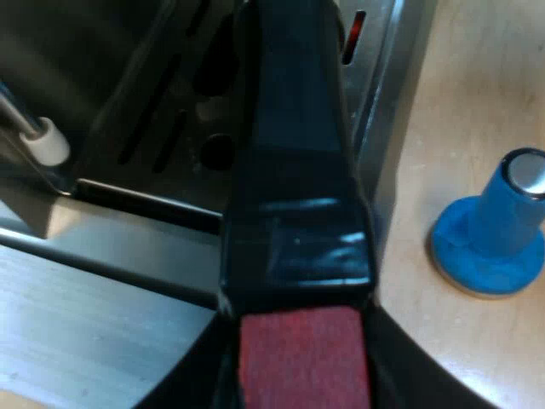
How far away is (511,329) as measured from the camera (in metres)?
0.23

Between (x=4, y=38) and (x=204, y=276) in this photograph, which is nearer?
(x=4, y=38)

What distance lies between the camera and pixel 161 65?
0.25m

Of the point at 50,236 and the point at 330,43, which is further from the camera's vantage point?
the point at 50,236

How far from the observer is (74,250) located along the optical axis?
211mm

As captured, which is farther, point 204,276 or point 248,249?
point 204,276

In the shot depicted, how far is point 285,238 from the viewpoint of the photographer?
0.09 meters

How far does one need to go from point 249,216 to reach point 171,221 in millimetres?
131

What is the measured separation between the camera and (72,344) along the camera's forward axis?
192mm

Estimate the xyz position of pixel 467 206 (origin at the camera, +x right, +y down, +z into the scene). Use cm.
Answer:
(9.0, -0.5, 24.7)

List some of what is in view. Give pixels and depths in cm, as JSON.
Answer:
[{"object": "tamper", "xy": [494, 234], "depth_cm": 21.8}]

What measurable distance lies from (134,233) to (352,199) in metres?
0.14

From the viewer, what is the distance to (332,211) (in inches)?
3.47

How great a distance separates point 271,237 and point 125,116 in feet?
0.56

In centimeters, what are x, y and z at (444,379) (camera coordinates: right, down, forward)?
(2.3, 2.3, 7.2)

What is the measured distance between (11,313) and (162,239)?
0.06 meters

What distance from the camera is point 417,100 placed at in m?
0.30

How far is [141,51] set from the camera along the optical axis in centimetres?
25.2
